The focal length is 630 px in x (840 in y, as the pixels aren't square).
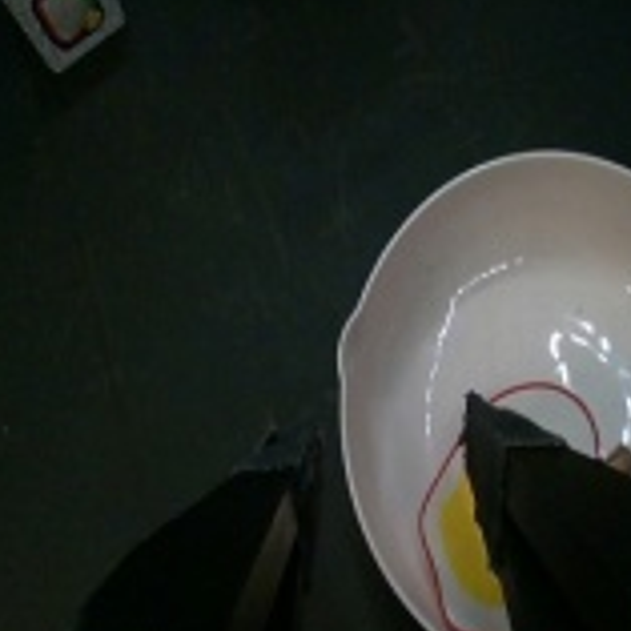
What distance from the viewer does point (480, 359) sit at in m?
0.213

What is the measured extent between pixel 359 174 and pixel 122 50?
123 mm

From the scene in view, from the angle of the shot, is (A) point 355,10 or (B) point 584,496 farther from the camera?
(A) point 355,10

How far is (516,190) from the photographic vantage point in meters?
0.211

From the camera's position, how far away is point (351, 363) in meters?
0.199

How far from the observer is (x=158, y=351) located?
241mm

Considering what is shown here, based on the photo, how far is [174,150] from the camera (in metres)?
0.269

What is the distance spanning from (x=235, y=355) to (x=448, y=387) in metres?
0.078

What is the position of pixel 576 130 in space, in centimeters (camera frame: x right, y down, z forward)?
(9.9, -5.3, 23.4)

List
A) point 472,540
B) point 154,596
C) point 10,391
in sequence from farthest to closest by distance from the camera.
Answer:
point 10,391 → point 472,540 → point 154,596

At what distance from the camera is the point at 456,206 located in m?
0.210

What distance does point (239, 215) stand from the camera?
0.831ft

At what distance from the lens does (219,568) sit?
84 mm

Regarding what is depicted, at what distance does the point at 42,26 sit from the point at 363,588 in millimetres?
220

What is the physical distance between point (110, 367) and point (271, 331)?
63mm

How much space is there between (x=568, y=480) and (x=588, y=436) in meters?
0.113

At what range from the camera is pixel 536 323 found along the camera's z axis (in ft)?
0.697

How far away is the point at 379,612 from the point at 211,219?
13.0cm

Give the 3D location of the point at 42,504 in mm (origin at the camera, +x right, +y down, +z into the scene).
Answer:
(-97, 50, 229)

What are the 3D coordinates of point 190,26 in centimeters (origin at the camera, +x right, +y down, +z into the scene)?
(-5.5, -9.7, 29.1)

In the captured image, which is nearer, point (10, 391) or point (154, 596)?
point (154, 596)

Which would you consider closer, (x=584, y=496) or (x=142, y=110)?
(x=584, y=496)

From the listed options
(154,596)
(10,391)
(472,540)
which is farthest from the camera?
(10,391)
